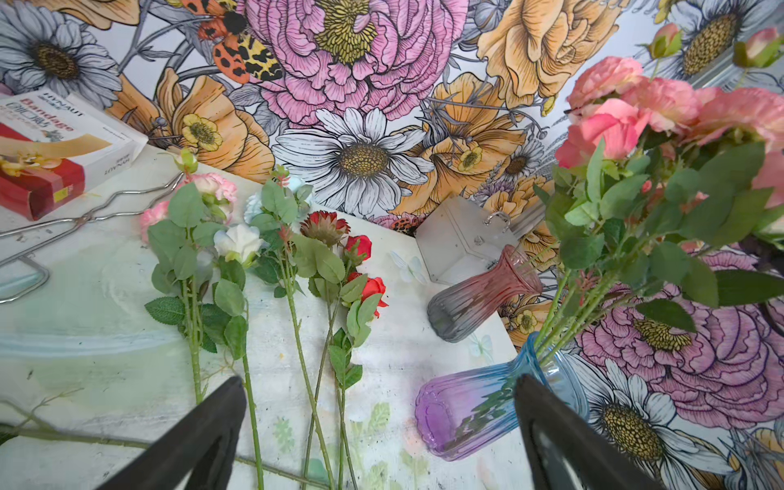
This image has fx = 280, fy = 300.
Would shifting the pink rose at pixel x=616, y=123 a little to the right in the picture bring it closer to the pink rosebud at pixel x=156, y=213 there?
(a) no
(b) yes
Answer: a
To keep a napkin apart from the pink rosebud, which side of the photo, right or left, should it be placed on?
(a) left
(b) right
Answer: b
